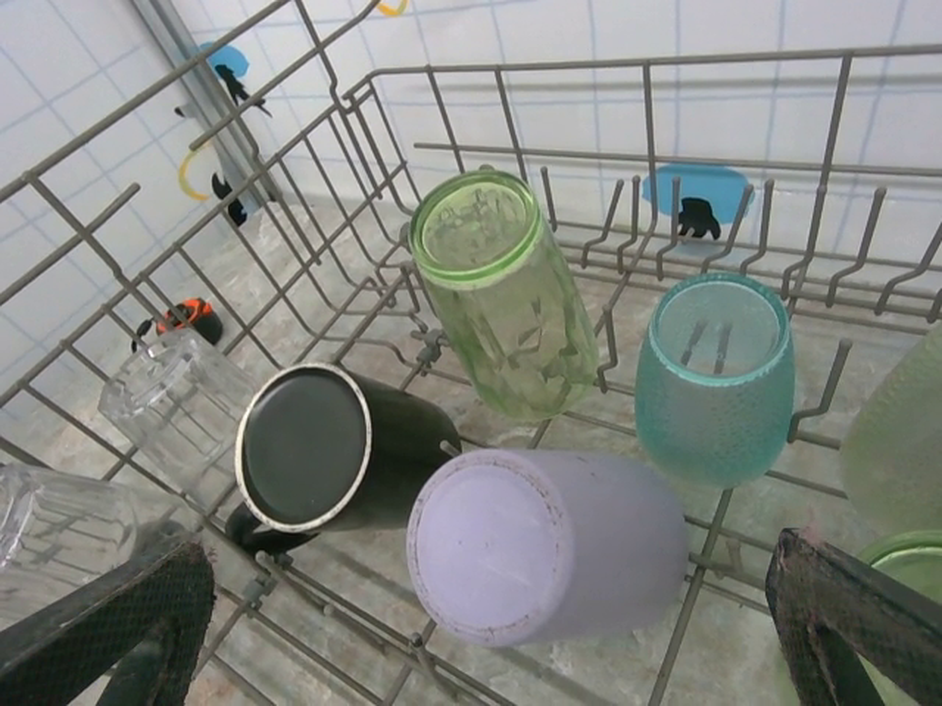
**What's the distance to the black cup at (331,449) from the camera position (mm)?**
Roughly 263mm.

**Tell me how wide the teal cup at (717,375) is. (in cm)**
Roughly 6.4cm.

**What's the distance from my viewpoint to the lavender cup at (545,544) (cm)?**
Roughly 17.3cm.

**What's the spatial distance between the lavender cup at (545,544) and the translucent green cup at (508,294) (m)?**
Roughly 0.112m.

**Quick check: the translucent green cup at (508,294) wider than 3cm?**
Yes.

